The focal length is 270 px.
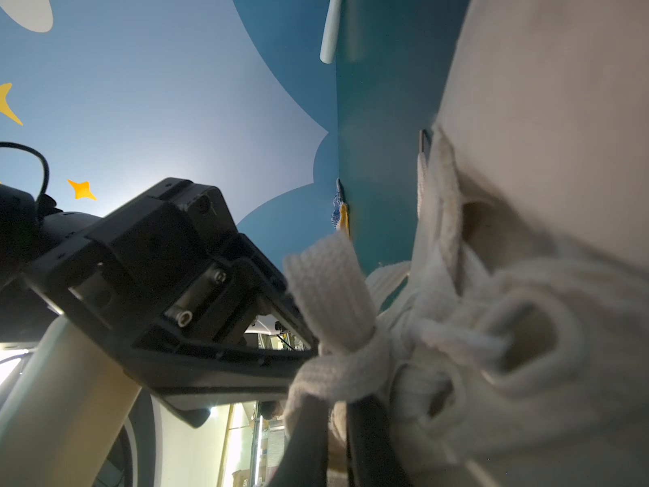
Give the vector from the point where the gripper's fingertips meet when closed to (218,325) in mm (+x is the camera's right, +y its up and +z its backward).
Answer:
(-49, 10, -28)

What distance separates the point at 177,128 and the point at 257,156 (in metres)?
0.18

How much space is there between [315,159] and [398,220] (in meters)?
0.46

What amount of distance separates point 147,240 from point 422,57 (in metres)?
0.18

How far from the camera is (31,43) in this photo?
0.52m

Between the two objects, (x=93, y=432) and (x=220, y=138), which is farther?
(x=220, y=138)

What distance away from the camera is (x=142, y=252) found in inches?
4.30

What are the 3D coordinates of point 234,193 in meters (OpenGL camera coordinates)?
(-0.233, 0.125, -0.716)

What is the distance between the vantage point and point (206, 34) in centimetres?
51.2

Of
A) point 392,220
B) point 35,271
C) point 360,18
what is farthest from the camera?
point 360,18

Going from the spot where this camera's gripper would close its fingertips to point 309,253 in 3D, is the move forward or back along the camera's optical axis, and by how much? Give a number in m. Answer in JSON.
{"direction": "back", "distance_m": 0.030}

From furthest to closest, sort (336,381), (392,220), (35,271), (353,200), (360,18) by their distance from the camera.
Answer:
(353,200), (360,18), (392,220), (35,271), (336,381)

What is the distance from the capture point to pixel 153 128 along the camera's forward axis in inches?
24.28

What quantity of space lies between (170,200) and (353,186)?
0.37m

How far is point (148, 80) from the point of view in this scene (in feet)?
1.83

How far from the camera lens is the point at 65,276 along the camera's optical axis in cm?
9.7

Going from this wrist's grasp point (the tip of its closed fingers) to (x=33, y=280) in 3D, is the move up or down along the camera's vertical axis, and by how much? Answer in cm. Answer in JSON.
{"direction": "up", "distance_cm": 3.2}

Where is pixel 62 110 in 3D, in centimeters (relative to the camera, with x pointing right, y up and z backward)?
(-56.8, 27.1, -59.4)

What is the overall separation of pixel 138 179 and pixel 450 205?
812mm

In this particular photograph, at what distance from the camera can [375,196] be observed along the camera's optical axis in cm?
32.1

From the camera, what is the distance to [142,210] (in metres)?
0.11

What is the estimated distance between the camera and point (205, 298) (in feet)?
0.40

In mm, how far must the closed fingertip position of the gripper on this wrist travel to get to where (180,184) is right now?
100

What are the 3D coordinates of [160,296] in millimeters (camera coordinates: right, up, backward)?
(-66, -20, -115)

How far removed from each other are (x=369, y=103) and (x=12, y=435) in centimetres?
32.8

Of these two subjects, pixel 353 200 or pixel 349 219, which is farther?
pixel 349 219

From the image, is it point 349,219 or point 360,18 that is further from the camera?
point 349,219
